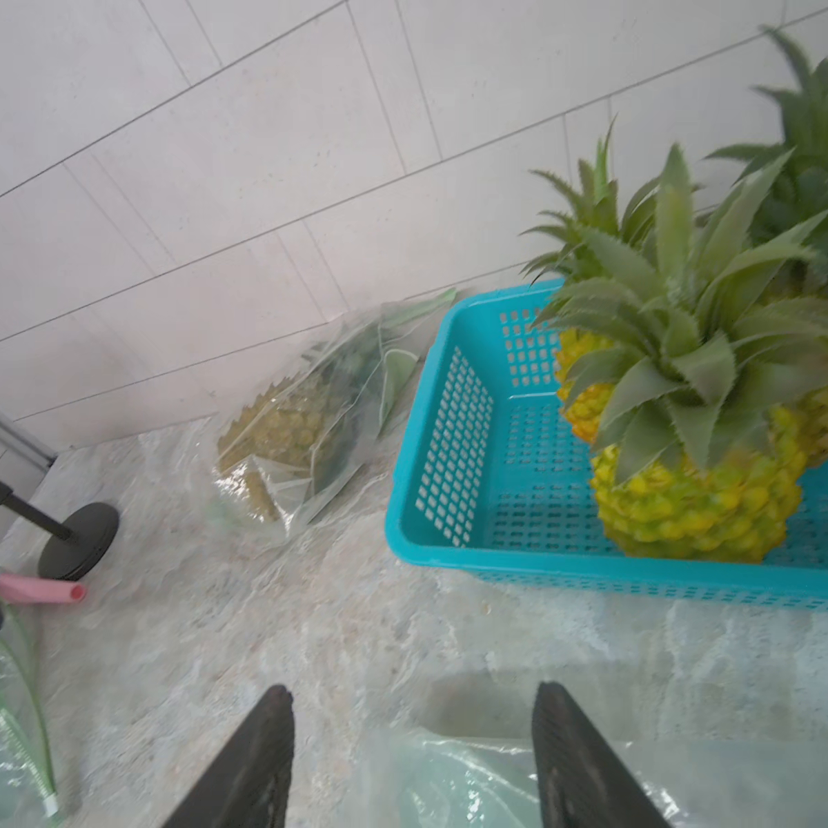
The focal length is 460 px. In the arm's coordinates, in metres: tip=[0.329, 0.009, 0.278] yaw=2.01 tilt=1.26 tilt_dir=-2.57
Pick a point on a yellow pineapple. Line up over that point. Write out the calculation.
Yellow pineapple: at (279, 430)
Going straight down, the gripper lands: below the picture
Gap right in the picture: about -0.190 m
Gap up in the picture: about 0.274 m
Picture right, in the arm's axes = (cos(yaw), sin(yaw)) = (cos(2.01), sin(2.01)) = (-0.425, 0.905)
Picture up, in the arm's axes = (-sin(yaw), cos(yaw)) = (-0.905, -0.425)
Move = gap right * picture right + gap up * picture up = -0.190 * (-0.425, 0.905) + 0.274 * (-0.905, -0.425) = (-0.167, -0.288) m
Target = tip + move = (0.329, 0.009) + (-0.167, -0.288) = (0.162, -0.279) m
Distance to move = sqrt((-0.167)^2 + (-0.288)^2) = 0.333 m
Already lined up (within 0.02 m)? 0.333 >= 0.02, so no
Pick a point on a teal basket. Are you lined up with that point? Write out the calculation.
Teal basket: at (452, 430)
Going straight down, the gripper lands: below the picture
Gap right in the picture: about -0.040 m
Gap up in the picture: about 0.268 m
Picture right, in the arm's axes = (cos(yaw), sin(yaw)) = (cos(2.01), sin(2.01)) = (-0.425, 0.905)
Picture up, in the arm's axes = (-sin(yaw), cos(yaw)) = (-0.905, -0.425)
Move = gap right * picture right + gap up * picture up = -0.040 * (-0.425, 0.905) + 0.268 * (-0.905, -0.425) = (-0.226, -0.150) m
Target = tip + move = (0.329, 0.009) + (-0.226, -0.150) = (0.103, -0.141) m
Distance to move = sqrt((-0.226)^2 + (-0.150)^2) = 0.271 m
Lined up (within 0.02 m)? 0.271 >= 0.02, so no
